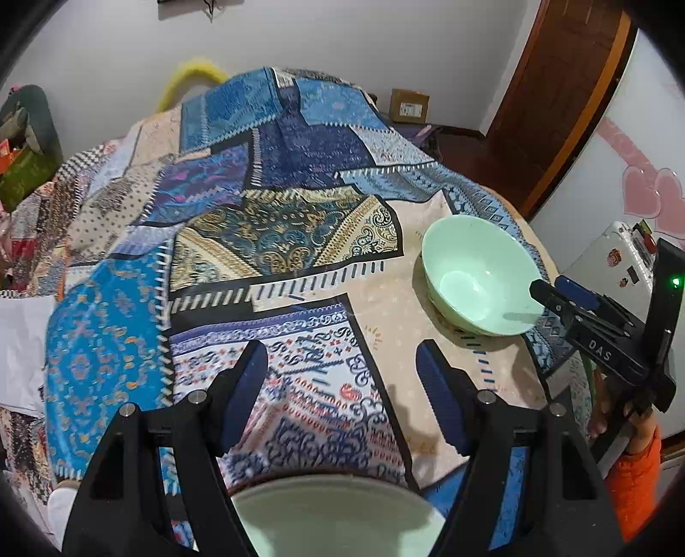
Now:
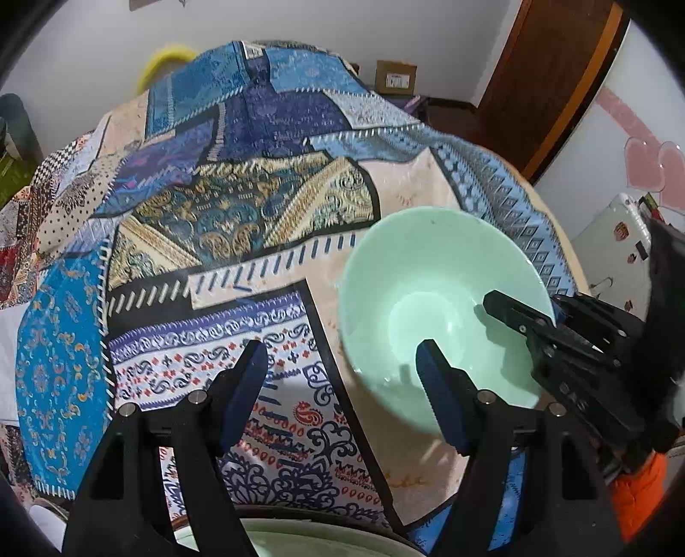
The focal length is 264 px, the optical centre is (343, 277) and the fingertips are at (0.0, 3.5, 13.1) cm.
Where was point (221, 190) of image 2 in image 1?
[270, 215]
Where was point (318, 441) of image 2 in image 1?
[358, 412]
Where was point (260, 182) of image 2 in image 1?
[309, 213]
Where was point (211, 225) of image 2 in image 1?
[270, 245]
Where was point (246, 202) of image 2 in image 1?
[298, 229]
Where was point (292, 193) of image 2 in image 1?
[336, 225]
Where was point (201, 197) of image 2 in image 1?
[255, 219]
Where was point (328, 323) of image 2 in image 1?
[365, 327]
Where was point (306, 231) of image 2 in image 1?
[346, 256]
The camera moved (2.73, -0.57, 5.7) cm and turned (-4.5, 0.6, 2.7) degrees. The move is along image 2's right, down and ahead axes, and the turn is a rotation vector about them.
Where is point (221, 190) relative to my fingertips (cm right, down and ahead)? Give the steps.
Same point in image 1: (270, 215)
Lens distortion: too large to triangulate
Depth by eye ≈ 19.3 cm
Right of the camera ≈ -10.1 cm
Down from the camera ≈ -7.2 cm
Offset = (right, down, depth) − fingertips = (-10.1, -7.2, 19.3) − (0.0, 3.5, 13.1) = (-10.1, -10.7, 6.2) cm
Is that point where the fingertips would close? no
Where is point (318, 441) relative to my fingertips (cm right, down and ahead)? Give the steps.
Same point in image 1: (358, 412)
Lens distortion: too large to triangulate
Depth by eye ≈ 12.8 cm
Right of the camera ≈ -1.4 cm
Down from the camera ≈ 9.3 cm
Offset = (right, down, depth) − fingertips = (-1.4, 9.3, 12.8) − (0.0, 3.5, 13.1) = (-1.4, 5.8, -0.3) cm
Is that point where the fingertips would close? no
